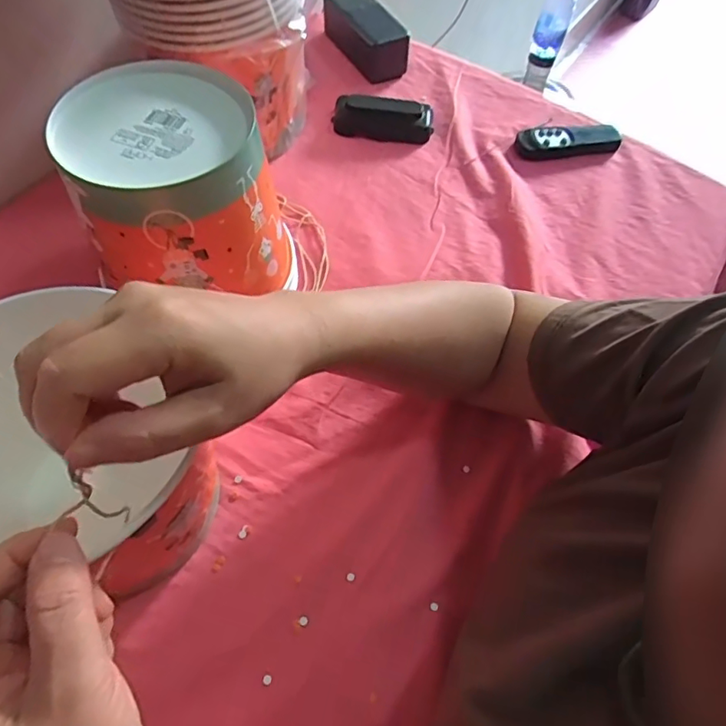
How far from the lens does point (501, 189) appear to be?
21.91 inches

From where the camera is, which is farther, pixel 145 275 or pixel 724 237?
pixel 724 237

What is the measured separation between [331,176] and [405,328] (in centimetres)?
30.6

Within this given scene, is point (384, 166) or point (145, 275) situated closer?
point (145, 275)

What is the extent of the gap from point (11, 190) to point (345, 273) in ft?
1.071

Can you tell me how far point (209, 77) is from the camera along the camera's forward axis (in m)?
0.383

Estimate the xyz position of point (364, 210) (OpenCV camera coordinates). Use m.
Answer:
(0.002, -0.151, 0.536)

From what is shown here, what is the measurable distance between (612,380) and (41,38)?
1.701 feet

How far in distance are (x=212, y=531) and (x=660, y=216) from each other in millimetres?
527

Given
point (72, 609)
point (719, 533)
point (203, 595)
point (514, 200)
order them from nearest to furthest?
point (72, 609) < point (719, 533) < point (203, 595) < point (514, 200)

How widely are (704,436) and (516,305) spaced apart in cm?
15.4

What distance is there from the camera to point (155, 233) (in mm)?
344

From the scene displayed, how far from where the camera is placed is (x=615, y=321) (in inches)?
12.28

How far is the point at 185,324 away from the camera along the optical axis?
0.654 feet

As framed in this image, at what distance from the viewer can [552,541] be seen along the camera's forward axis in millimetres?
298

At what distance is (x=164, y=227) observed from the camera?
1.118ft

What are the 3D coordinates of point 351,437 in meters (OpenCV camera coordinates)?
(-0.009, 0.057, 0.415)

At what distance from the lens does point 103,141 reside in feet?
1.144

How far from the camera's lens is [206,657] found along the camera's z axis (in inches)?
13.16

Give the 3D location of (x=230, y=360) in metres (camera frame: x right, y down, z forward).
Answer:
(-0.052, -0.001, 0.212)

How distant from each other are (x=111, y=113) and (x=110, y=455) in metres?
0.266

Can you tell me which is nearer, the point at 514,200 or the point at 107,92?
the point at 107,92

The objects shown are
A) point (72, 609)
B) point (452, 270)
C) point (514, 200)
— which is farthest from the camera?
point (514, 200)
